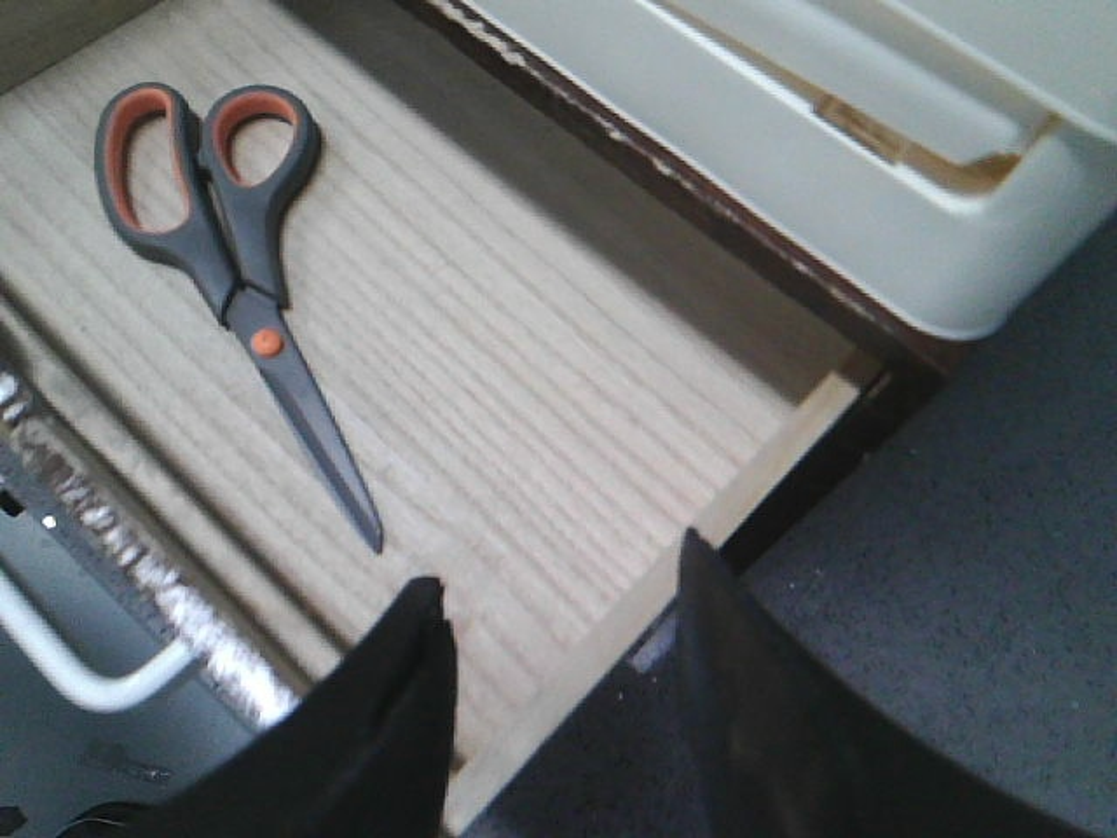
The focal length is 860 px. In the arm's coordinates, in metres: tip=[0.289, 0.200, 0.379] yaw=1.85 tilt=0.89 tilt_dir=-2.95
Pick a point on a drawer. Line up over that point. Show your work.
Drawer: at (564, 384)
Going straight down, the gripper lands at: (537, 744)
Gap right in the picture ~ 0.013 m
Gap up in the picture ~ 0.120 m
Picture right, in the arm's axes = (cos(yaw), sin(yaw)) = (cos(1.85), sin(1.85)) = (-0.276, 0.961)
Picture up, in the arm's axes = (-sin(yaw), cos(yaw)) = (-0.961, -0.276)
Move = gap right * picture right + gap up * picture up = 0.013 * (-0.276, 0.961) + 0.120 * (-0.961, -0.276) = (-0.119, -0.021) m
New position = tip + move = (0.289, 0.200) + (-0.119, -0.021) = (0.170, 0.179) m
Distance to move = sqrt((-0.119)**2 + (-0.021)**2) = 0.121 m
Lined up before the move (within 0.02 m)? 0.121 >= 0.02, so no
